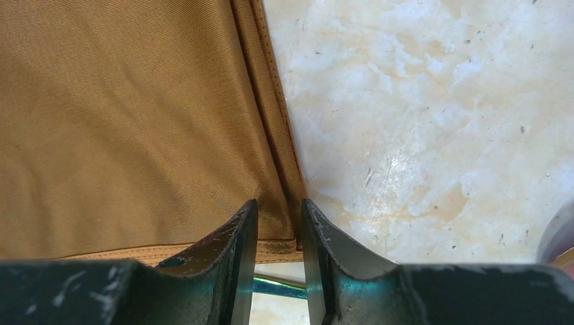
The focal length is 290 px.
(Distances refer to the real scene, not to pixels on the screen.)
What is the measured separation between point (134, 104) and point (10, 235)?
0.127 m

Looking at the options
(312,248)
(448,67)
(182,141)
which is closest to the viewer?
(312,248)

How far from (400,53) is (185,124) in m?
0.111

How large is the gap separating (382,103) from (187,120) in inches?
3.85

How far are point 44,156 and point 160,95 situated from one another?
0.083 m

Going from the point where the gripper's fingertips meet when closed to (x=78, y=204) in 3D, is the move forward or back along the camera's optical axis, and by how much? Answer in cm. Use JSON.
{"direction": "forward", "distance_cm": 2.3}

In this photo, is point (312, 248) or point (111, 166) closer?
point (312, 248)

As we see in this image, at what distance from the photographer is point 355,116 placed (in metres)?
0.142

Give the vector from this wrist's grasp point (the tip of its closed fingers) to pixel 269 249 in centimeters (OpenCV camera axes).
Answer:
(-0.6, 2.6, 1.1)

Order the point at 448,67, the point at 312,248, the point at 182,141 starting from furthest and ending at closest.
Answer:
the point at 182,141 → the point at 448,67 → the point at 312,248

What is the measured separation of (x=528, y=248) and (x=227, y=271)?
15.6 cm

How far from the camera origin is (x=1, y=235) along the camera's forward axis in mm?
185

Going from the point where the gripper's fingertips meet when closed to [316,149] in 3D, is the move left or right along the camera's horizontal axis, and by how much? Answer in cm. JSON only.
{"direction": "right", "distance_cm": 1.9}

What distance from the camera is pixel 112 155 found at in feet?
0.532

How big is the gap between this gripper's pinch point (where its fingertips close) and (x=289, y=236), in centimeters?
2.1

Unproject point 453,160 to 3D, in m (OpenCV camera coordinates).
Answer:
(0.080, -0.002, 0.141)

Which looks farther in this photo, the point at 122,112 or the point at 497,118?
the point at 122,112

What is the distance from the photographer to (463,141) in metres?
0.138

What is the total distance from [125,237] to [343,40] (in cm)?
16.4

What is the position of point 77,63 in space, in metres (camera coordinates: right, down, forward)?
(-0.110, -0.053, 0.152)

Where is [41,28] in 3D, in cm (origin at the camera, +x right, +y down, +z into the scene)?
(-12.7, -7.1, 15.0)

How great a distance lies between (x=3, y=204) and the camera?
180 millimetres

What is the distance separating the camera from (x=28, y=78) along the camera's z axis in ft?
0.516

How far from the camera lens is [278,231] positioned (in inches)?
6.21

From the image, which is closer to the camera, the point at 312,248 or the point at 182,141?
the point at 312,248

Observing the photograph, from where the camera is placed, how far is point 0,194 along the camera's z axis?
17.9cm

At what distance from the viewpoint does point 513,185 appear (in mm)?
140
